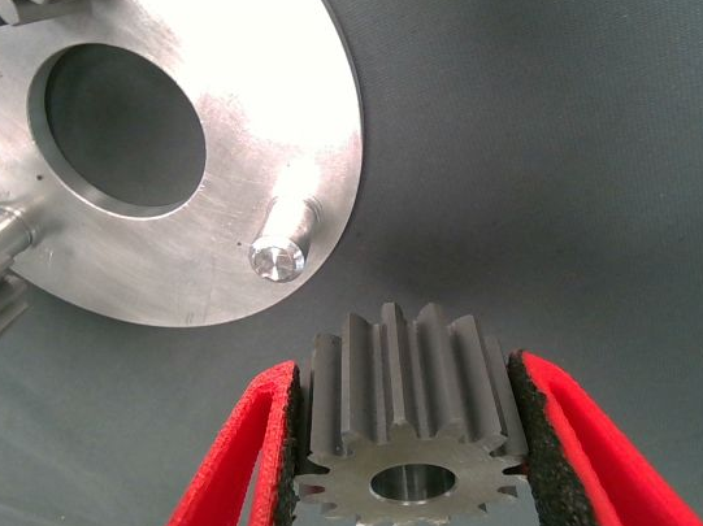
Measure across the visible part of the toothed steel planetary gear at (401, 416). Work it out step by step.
Physical size: about 3.6 cm
Endpoints: (308, 409), (520, 425)
Size in pixels = sqrt((520 - 308)^2 + (425 - 409)^2) = 213 px
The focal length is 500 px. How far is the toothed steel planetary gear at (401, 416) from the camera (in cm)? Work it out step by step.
Depth = focal length * physical size / size in pixels = 500 * 3.6 / 213 = 8.5 cm
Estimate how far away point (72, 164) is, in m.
0.143
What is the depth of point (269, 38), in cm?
11.6
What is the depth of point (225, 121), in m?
0.128
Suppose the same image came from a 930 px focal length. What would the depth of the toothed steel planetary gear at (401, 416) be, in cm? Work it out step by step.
Depth = focal length * physical size / size in pixels = 930 * 3.6 / 213 = 15.7 cm
